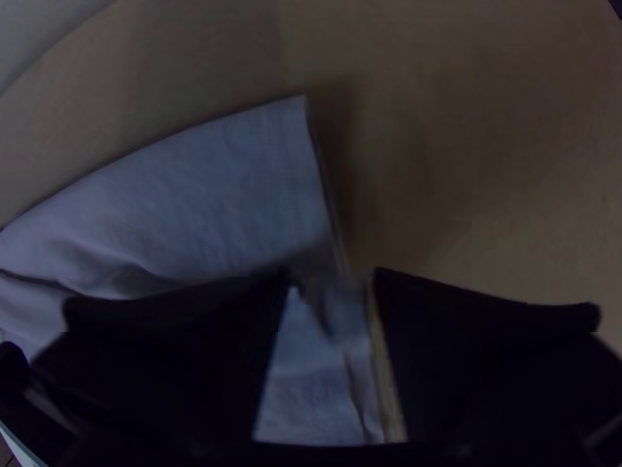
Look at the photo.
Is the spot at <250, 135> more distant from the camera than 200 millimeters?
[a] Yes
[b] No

b

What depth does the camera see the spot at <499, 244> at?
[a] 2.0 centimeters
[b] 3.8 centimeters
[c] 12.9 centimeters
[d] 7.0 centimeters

c

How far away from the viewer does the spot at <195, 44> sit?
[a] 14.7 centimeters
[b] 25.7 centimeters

a

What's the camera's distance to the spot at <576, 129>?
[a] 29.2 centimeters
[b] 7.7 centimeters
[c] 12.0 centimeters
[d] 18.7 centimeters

c

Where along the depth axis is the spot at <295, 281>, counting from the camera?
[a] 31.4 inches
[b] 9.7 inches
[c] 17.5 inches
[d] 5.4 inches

d

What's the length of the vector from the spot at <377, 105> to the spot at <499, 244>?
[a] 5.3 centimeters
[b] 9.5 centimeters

b

